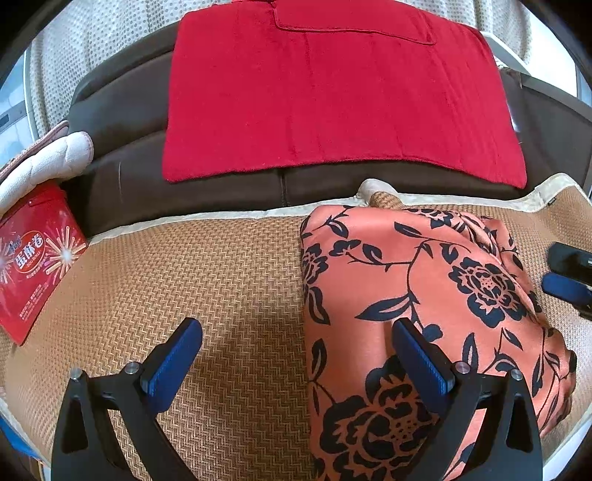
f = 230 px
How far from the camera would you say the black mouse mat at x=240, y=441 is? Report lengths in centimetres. Not in frame
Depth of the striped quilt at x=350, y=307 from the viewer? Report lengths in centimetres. Striped quilt not visible
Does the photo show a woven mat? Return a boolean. True
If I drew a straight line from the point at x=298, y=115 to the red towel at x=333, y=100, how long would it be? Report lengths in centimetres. 7.3
